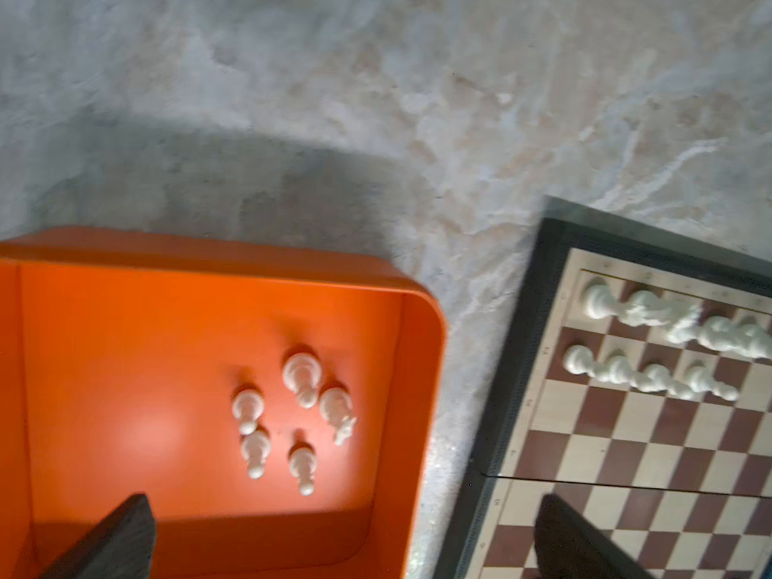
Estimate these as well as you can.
Operator: can u tell if the orange tray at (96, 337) is left or right of gripper
(A) right
(B) left
Robot: (B)
Operator: Camera view: the white pawn at (254, 445) left or right of the gripper?
(A) left
(B) right
Robot: (A)
Operator: Side offset from my fingertips to the board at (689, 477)?
(A) 24.4 cm right
(B) 24.4 cm left
Robot: (A)
Operator: How far must the end effector move forward until its tips are level with the board?
(A) 24.8 cm
(B) 12.9 cm
Robot: (B)
Operator: Is the gripper going to be short of the white pawn at (254, 445) even after moving 7 cm in the direction it points?
(A) Yes
(B) No
Robot: (A)
